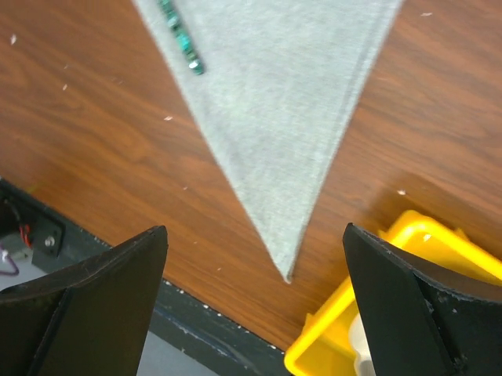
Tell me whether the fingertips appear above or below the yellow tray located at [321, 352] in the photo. In the photo, the fingertips are above the yellow tray located at [321, 352].
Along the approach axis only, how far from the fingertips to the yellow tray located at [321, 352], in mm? Close to 14 millimetres.
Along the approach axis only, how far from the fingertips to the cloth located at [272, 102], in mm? Close to 200 millimetres.
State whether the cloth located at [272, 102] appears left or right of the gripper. Right, as far as I can tell.
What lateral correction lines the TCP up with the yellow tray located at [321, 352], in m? Something like 0.086 metres right.
